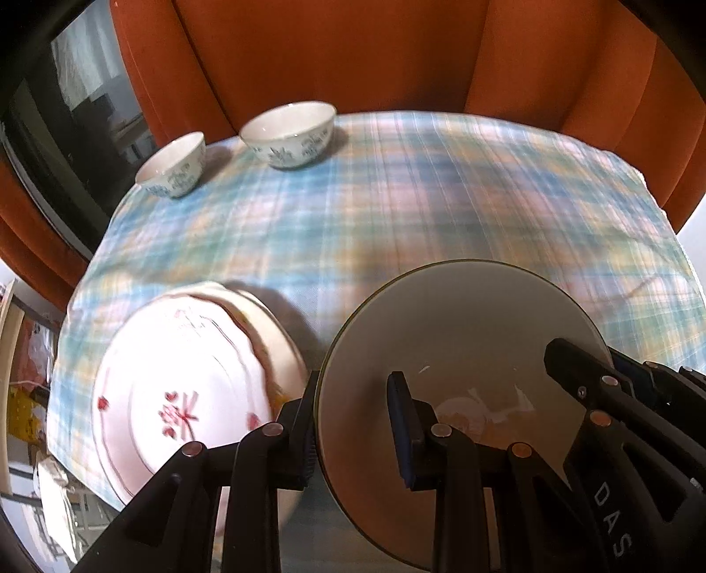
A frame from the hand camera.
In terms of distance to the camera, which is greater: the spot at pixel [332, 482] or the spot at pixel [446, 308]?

The spot at pixel [446, 308].

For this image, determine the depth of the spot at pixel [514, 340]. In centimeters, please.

10.9cm.

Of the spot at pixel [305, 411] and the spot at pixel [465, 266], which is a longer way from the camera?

The spot at pixel [465, 266].

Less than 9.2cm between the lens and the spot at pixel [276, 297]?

Nope.

